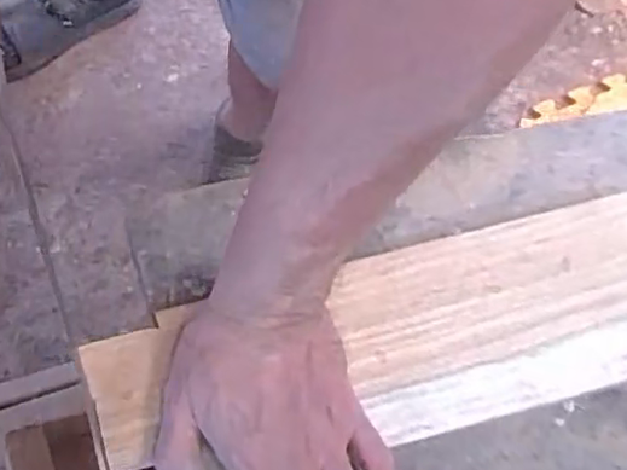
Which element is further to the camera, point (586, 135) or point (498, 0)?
point (586, 135)

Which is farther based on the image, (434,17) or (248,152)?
(248,152)

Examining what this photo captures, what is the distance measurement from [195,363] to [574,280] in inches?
9.52

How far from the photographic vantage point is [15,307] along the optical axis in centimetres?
84.8

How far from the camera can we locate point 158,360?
16.97 inches

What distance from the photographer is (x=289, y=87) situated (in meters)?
0.320

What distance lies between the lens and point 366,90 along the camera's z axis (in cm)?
27.6

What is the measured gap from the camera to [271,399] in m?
0.400

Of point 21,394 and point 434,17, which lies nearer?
point 434,17

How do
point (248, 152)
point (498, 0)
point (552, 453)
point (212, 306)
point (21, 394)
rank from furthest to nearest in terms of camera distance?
point (248, 152)
point (21, 394)
point (552, 453)
point (212, 306)
point (498, 0)

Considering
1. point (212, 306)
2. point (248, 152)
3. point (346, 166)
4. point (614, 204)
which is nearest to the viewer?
point (346, 166)

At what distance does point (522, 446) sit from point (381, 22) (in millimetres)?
305

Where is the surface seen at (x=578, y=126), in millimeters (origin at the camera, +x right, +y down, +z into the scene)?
(186, -79, 589)

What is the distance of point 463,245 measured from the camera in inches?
19.69

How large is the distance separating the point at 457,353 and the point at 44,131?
696 mm

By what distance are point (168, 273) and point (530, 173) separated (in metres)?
0.265

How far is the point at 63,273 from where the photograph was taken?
0.874 meters

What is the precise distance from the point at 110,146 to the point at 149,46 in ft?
0.586

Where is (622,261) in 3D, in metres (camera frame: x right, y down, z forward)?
(0.184, 0.016, 0.507)

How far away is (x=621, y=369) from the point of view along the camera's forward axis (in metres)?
0.485

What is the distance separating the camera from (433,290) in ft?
1.586

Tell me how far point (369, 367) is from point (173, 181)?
0.559 m

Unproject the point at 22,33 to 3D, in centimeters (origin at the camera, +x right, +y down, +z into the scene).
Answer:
(-39.7, -27.8, 96.8)
